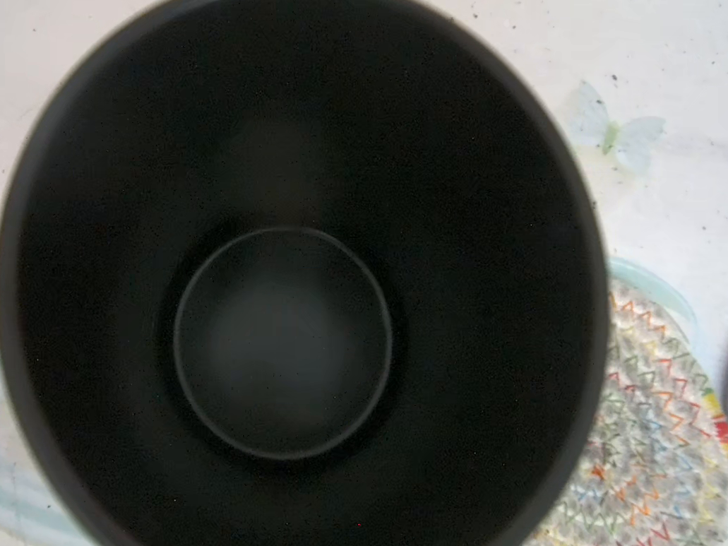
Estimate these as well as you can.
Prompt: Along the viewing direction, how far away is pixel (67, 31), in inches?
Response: Close to 7.5 inches.

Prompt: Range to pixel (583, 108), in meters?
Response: I'd say 0.225 meters.

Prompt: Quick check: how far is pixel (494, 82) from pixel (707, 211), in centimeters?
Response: Around 19.2 centimeters, point to point.

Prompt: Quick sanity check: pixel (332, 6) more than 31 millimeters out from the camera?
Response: Yes.

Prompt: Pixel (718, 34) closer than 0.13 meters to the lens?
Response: No.

